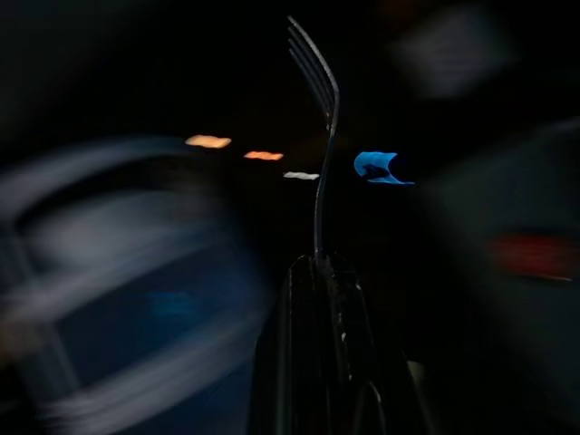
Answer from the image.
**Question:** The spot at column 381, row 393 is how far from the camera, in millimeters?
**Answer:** In this image, the depth of the spot at column 381, row 393 is roughly 63 millimeters.

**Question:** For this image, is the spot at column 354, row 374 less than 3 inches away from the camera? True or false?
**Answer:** true

